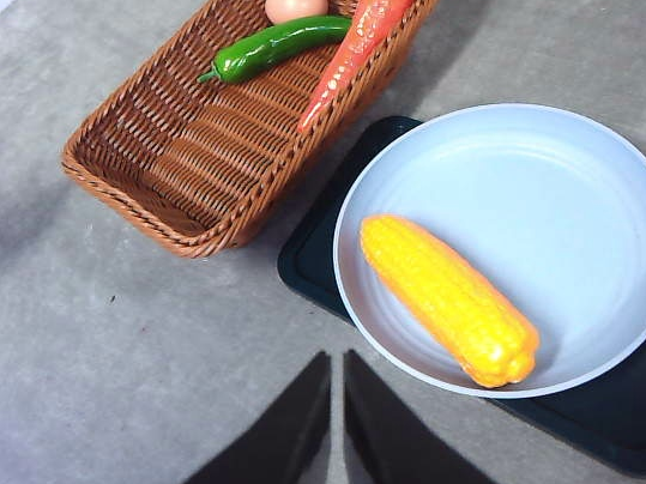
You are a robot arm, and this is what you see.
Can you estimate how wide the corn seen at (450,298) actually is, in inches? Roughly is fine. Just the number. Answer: 2
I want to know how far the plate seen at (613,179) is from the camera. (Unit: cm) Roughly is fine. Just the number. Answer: 34
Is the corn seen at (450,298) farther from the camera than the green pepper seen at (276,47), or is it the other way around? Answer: green pepper
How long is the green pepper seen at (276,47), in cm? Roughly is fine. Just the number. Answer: 14
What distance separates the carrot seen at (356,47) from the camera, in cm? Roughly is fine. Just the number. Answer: 41
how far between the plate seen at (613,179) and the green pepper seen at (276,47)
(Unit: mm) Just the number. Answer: 291
